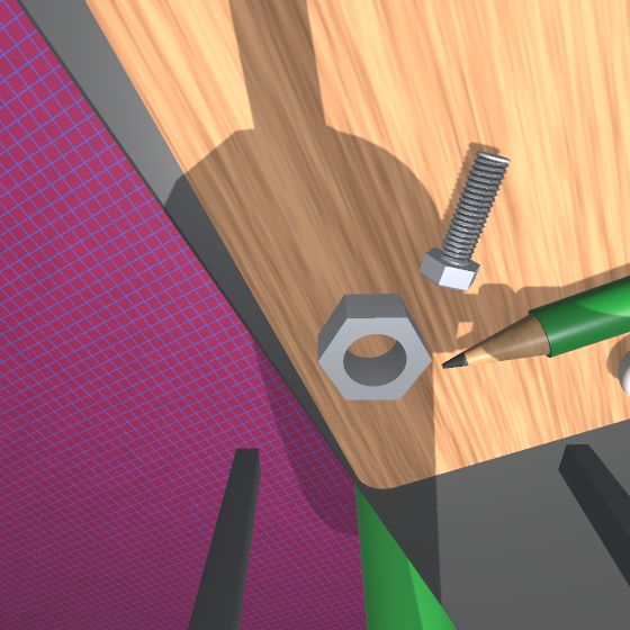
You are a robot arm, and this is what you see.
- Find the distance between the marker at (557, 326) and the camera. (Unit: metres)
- 0.14 metres.
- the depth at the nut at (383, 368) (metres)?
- 0.16 metres.
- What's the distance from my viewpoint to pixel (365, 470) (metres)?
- 0.20 metres.
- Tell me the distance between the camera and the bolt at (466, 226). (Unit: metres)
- 0.13 metres.
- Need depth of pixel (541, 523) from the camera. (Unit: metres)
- 0.21 metres.
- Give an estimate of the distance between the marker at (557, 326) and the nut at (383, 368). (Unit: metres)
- 0.06 metres.
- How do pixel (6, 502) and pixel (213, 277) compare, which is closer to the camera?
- Pixel (213, 277).
